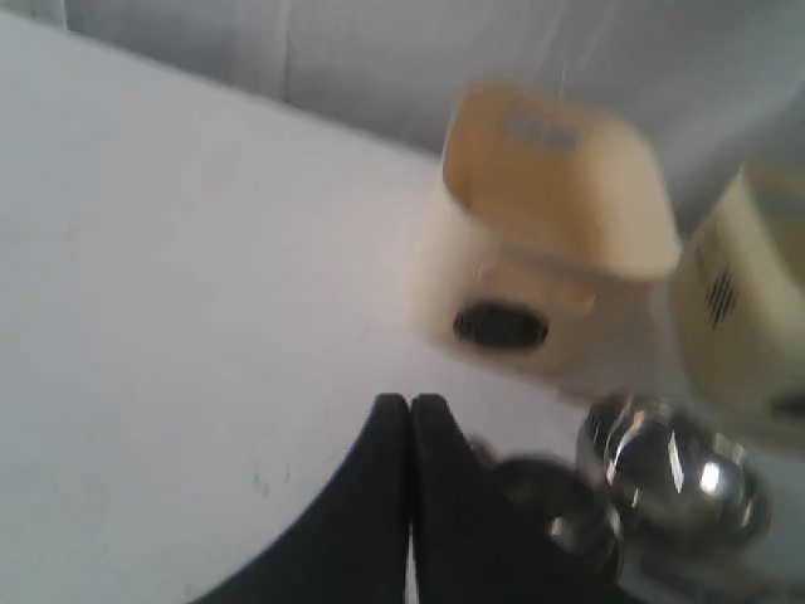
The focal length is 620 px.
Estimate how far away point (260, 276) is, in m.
0.512
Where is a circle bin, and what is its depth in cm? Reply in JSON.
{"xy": [551, 233], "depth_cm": 64.4}
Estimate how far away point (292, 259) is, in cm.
53.4
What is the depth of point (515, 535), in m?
0.072
